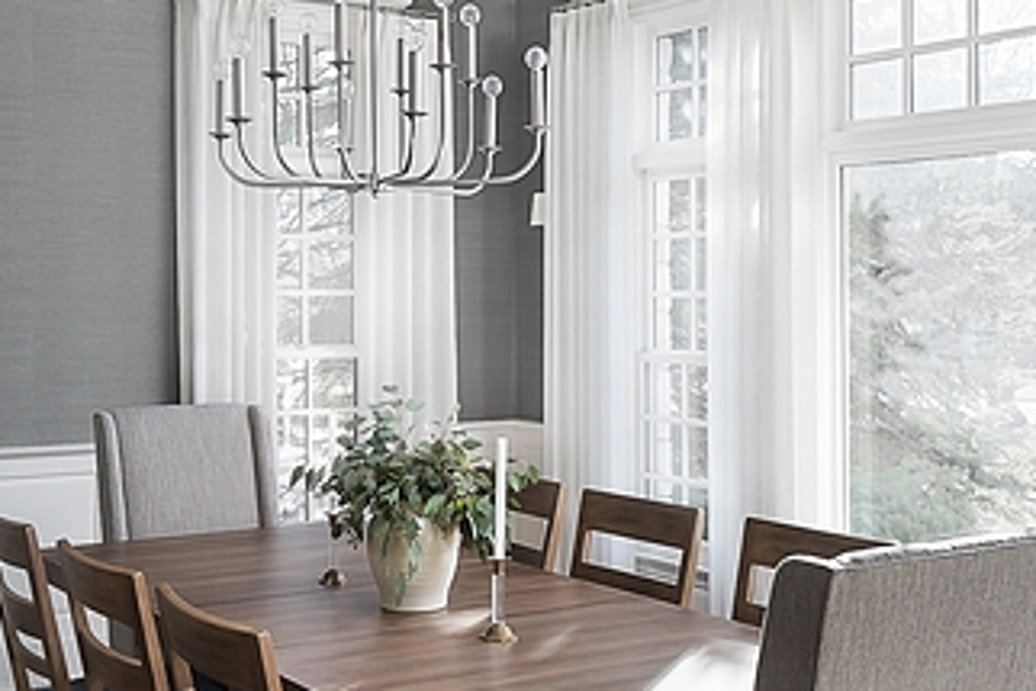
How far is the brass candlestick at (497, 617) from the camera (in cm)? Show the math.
Opposite edges: (491, 557), (501, 645)
Physical span ≈ 17.9 cm
Span in the image = sqrt((501 - 491)^2 + (645 - 557)^2) = 89 px
Focal length ≈ 1510 px
Depth = focal length * physical span / span in the image = 1510 * 17.9 / 89 = 303.7 cm
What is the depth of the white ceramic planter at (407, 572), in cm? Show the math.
Opposite edges: (365, 552), (460, 552)
Physical span ≈ 20.7 cm
Span in the image = 460 - 365 = 95 px
Depth = focal length * physical span / span in the image = 1510 * 20.7 / 95 = 329.0 cm
